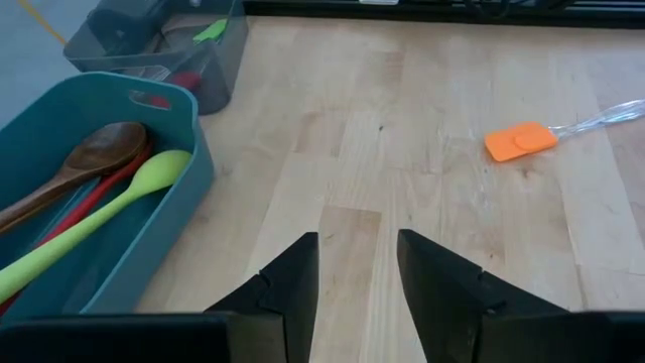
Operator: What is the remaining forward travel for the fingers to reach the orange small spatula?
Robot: Along where the gripper points, the separation between its tips and the orange small spatula is 18.9cm.
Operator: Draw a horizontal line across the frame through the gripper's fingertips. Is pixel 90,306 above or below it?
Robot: Pixel 90,306 appears below the gripper's fingertips in the frame.
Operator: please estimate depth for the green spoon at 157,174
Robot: In camera coordinates, the green spoon at 157,174 has a depth of 27.4cm.
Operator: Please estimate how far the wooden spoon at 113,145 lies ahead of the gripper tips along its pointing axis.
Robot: The forward offset of the wooden spoon at 113,145 from the gripper's fingertips along the approach axis is 18.3cm.
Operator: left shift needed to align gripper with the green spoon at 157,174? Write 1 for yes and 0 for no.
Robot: 1
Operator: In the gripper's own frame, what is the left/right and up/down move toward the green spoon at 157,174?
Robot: The sideways and vertical offset from the gripper's axis to the green spoon at 157,174 is 15.2cm left and 3.0cm down.
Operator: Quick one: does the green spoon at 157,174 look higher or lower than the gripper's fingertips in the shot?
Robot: The green spoon at 157,174 is higher in the shot.
